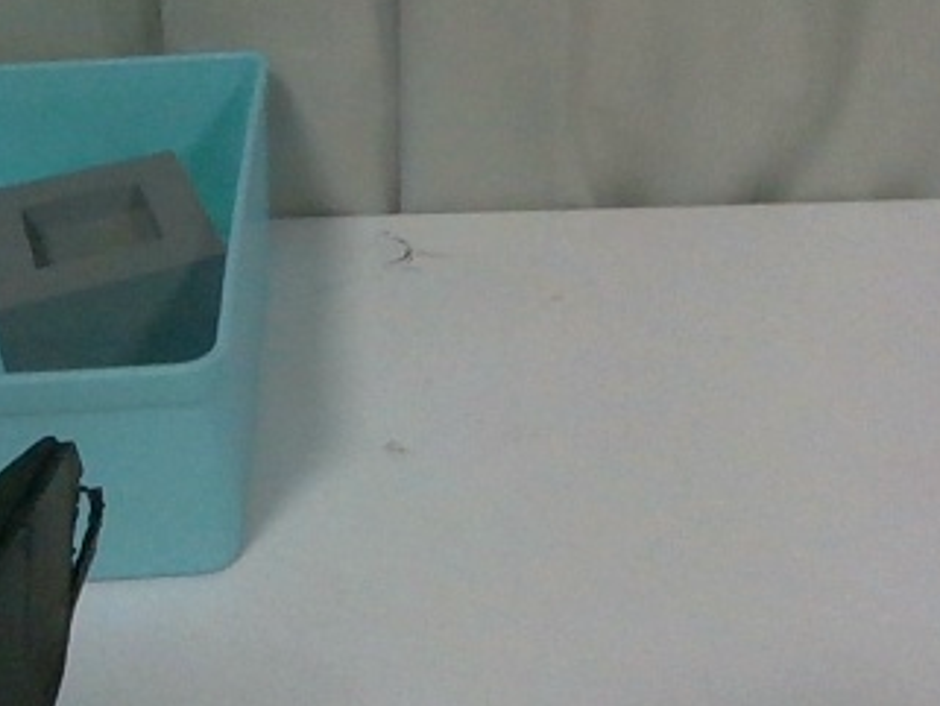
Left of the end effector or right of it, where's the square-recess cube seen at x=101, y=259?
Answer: left
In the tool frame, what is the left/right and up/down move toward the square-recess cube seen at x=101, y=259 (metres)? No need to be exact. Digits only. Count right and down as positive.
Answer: -0.13, 0.18
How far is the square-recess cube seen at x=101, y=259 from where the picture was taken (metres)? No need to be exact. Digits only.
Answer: 0.44
